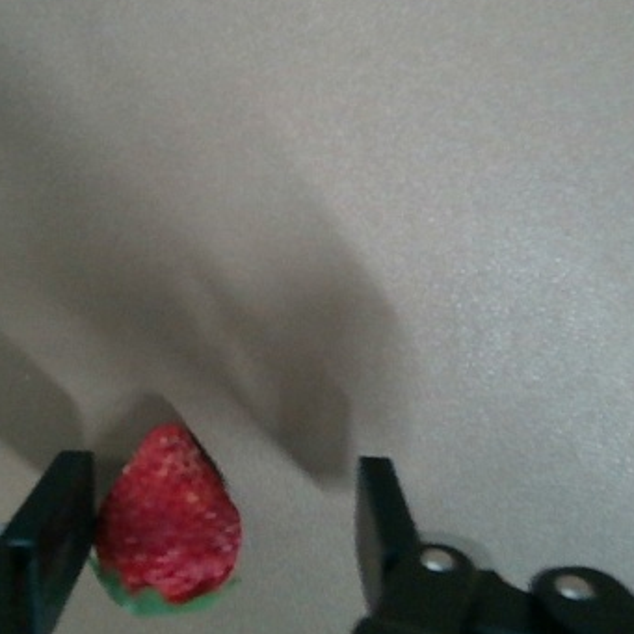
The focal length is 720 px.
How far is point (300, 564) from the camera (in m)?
0.168
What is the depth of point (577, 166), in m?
0.147
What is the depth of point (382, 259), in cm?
15.1
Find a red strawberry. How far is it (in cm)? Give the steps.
Position in the image: (166, 536)
Opposite edges: (129, 591), (215, 466)
Apparent size = √((215 - 129)² + (591 - 466)²) = 152 px
True size ≈ 3.0 cm
Depth = focal length × true size / apparent size = 720 × 3.0 / 152 = 14.2 cm
